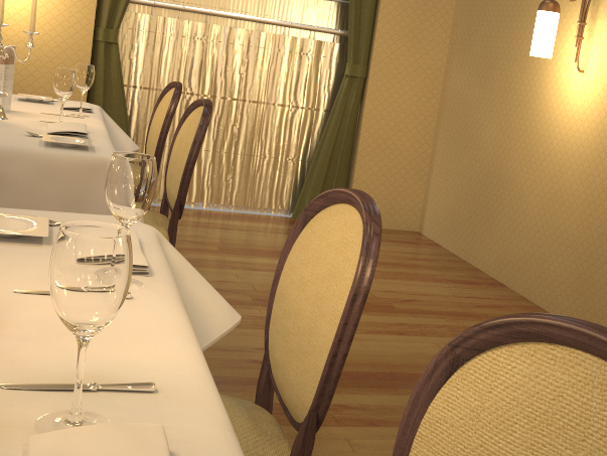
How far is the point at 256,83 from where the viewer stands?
609cm

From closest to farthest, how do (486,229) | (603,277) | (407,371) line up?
(407,371) → (603,277) → (486,229)

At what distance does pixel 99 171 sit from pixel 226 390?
868mm

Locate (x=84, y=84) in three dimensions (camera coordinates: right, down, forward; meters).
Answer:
(-0.96, -0.63, 3.93)

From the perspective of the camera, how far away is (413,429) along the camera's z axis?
3.68 feet

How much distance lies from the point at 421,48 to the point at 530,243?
1.84 meters

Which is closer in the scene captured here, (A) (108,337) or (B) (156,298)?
(A) (108,337)

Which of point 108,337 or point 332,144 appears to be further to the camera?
point 332,144

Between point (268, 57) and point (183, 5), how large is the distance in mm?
668

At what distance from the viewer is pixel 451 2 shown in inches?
242

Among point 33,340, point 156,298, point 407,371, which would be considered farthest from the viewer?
point 407,371

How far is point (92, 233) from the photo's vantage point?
1.01m

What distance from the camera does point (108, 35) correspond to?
18.4ft

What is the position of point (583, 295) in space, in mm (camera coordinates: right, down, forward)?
(1409, 339, 4470)

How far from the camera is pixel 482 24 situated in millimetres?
5730

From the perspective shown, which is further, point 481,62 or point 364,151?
point 364,151

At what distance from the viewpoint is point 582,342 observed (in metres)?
0.99

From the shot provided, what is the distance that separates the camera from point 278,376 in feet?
5.87

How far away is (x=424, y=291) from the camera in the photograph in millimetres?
4823

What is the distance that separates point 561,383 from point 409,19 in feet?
17.6

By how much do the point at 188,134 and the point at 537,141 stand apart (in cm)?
238

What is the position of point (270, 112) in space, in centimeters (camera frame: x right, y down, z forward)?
(-23, -80, 617)

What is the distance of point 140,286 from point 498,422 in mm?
758
